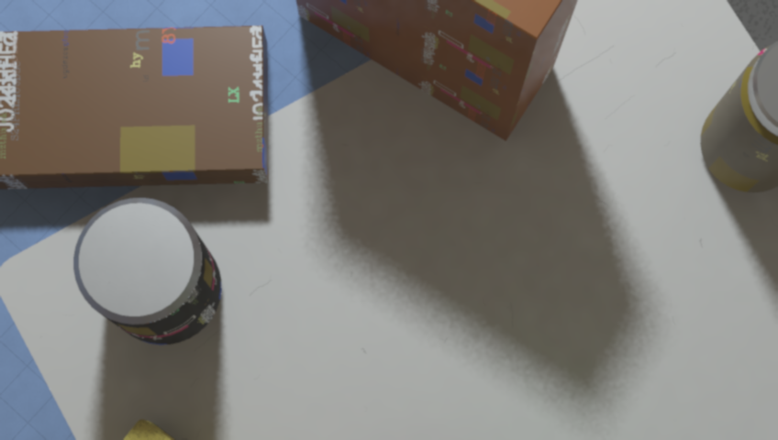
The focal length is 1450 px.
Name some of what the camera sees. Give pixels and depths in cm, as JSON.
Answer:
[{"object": "can", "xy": [148, 271], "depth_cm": 83.0}]

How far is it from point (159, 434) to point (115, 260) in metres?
0.119

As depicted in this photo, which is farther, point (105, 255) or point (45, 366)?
point (45, 366)

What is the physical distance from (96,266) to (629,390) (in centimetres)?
34.5

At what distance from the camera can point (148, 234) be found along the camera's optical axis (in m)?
0.834

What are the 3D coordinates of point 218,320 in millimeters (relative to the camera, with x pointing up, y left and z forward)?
(-65, 110, 935)

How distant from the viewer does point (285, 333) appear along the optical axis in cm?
93.3

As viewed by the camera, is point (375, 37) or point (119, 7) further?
point (119, 7)

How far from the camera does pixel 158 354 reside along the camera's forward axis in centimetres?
93.1

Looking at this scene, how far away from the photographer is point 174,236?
2.737ft

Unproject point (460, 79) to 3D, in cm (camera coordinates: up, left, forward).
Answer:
(8.7, -4.4, 89.4)

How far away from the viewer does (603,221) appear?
3.110 feet

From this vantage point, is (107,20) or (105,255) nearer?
(105,255)

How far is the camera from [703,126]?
0.951 m

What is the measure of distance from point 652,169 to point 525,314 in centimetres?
12.9

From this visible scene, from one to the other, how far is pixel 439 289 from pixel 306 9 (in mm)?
203

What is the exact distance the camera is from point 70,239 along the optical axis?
94.6 centimetres

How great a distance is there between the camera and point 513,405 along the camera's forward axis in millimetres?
924
